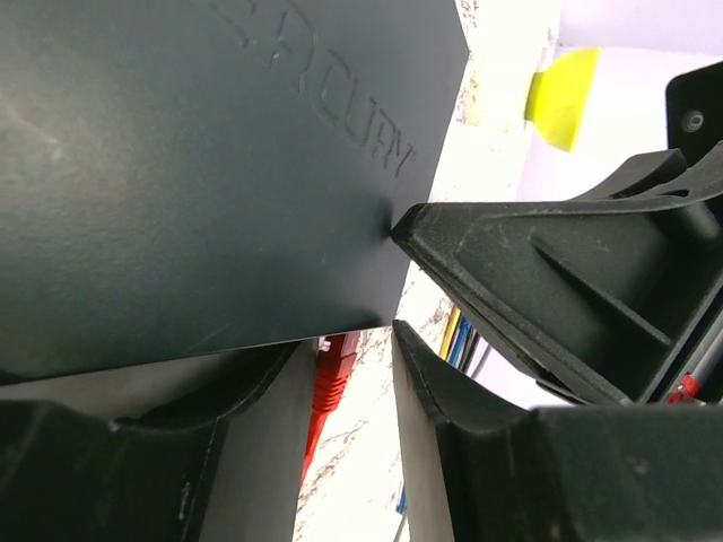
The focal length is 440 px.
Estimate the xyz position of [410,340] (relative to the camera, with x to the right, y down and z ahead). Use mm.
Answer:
(12, 17, 117)

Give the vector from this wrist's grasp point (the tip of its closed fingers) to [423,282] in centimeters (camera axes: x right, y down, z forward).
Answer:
(4.3, -1.5, 13.0)

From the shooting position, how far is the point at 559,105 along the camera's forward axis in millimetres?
465

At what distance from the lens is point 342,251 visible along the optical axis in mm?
102

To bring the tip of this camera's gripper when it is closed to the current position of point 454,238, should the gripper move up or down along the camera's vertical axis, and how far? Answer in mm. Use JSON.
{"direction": "up", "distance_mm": 29}

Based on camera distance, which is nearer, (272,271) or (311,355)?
(272,271)

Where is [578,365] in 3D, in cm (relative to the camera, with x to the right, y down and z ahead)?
(5.8, 2.4, 11.9)

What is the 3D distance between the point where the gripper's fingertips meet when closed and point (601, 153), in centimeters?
61.6

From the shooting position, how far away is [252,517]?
3.25 inches

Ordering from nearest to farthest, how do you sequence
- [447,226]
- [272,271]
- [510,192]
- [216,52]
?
1. [216,52]
2. [272,271]
3. [447,226]
4. [510,192]

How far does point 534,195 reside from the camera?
0.656 metres

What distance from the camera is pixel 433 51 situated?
119mm

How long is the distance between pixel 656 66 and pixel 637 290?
633 millimetres

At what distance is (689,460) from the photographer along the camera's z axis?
31 mm

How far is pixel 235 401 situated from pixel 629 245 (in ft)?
0.394

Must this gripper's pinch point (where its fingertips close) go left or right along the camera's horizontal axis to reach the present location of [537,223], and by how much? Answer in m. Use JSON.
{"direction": "right", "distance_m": 0.054}

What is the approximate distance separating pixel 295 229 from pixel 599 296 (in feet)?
0.299

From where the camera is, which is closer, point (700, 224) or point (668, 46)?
point (700, 224)

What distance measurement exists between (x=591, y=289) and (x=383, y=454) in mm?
225

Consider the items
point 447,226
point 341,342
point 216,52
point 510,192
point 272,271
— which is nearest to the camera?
point 216,52

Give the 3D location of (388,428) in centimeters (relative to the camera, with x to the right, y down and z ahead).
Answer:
(1.6, 10.2, 29.7)

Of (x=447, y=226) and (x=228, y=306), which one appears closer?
(x=228, y=306)

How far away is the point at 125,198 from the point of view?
48 millimetres

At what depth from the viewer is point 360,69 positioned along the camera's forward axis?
0.286ft

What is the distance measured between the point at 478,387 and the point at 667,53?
0.714 metres

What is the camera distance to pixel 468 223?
0.117m

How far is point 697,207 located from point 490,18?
0.189 metres
